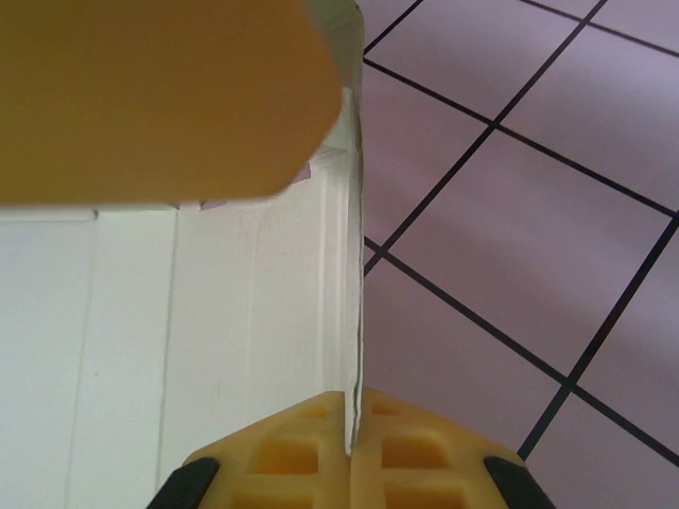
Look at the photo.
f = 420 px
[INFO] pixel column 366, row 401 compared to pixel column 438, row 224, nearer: Pixel column 366, row 401.
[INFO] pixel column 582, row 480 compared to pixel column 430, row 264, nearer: Pixel column 582, row 480.
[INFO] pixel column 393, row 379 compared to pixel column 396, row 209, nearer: Pixel column 393, row 379.
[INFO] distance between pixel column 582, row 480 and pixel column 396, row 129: 189 mm.
